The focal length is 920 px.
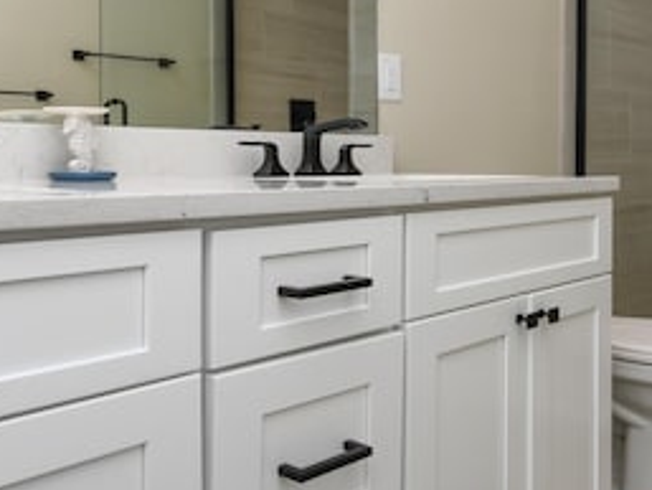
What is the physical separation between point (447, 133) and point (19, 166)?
1.27 m

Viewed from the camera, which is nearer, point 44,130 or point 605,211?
point 44,130

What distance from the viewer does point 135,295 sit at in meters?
0.90

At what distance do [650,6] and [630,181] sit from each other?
1.95 feet

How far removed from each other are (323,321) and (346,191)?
0.54 ft

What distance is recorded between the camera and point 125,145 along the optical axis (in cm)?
159

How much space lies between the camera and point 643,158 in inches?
123

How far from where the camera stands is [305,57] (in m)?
2.00

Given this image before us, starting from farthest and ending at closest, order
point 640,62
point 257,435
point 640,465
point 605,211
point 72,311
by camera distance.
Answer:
1. point 640,62
2. point 640,465
3. point 605,211
4. point 257,435
5. point 72,311

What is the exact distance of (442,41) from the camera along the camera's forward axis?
237 centimetres

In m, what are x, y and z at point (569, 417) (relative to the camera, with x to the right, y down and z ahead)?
(0.44, 0.31, 1.68)

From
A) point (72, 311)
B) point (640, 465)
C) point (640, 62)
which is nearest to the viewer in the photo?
point (72, 311)

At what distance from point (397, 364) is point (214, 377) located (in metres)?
0.35

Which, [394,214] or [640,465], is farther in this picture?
[640,465]

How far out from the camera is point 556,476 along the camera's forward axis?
165 centimetres

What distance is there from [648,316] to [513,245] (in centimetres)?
176

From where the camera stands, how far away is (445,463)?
1.36m

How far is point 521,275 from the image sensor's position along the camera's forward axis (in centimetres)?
155

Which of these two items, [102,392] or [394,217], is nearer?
[102,392]

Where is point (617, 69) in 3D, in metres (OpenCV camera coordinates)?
(0.92, -0.55, 3.04)

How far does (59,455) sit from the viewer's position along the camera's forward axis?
822 mm

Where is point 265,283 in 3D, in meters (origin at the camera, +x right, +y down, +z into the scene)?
(-0.07, 0.04, 1.05)

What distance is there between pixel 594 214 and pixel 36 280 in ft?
4.12
